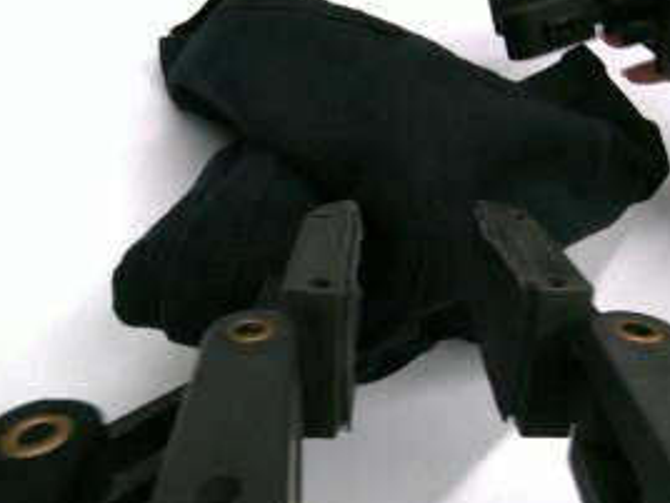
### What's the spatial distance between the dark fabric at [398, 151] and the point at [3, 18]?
206mm

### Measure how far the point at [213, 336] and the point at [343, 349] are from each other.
20mm

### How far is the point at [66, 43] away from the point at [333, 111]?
158mm

